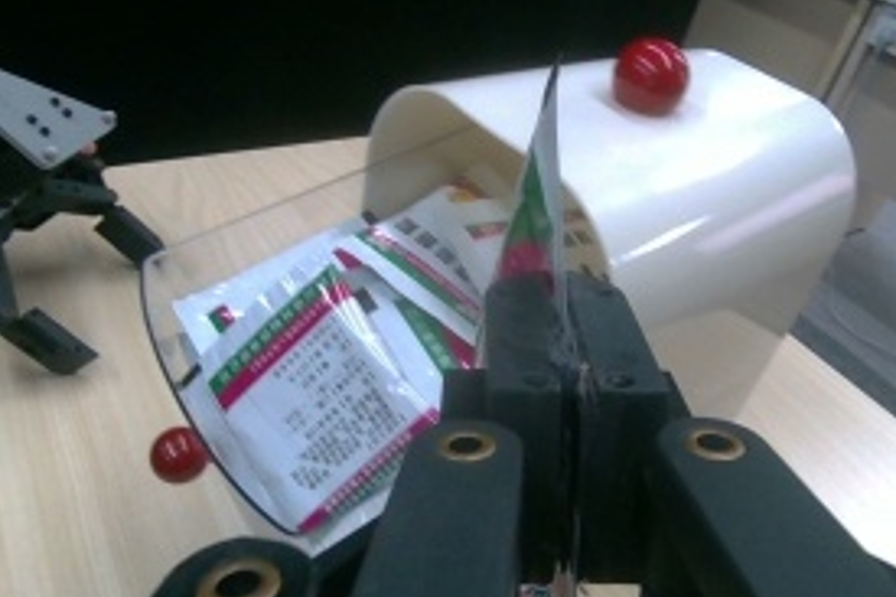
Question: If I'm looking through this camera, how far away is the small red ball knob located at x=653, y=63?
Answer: 23.2 cm

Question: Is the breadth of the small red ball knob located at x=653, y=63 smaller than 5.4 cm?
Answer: Yes

